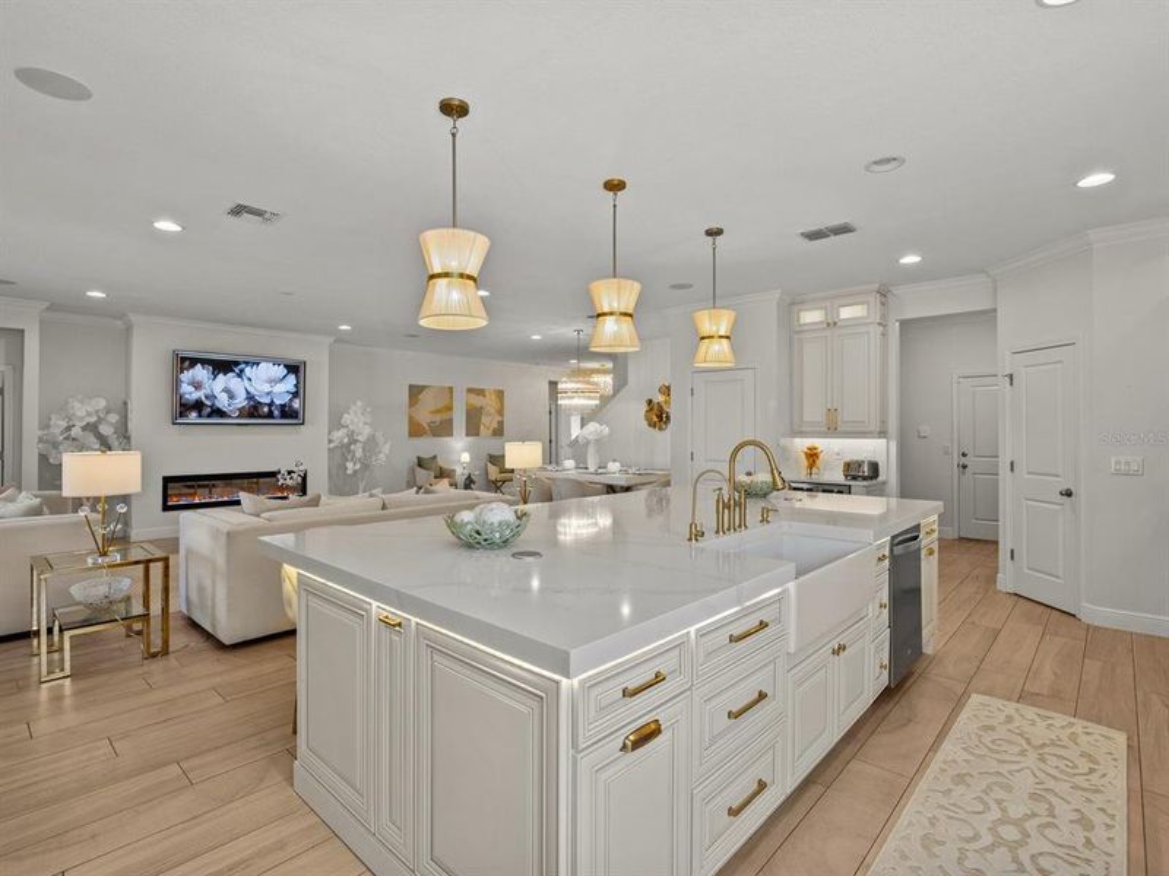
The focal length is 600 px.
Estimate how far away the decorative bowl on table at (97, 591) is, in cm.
348.6
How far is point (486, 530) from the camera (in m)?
2.092
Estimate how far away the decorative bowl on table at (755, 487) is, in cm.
339.6
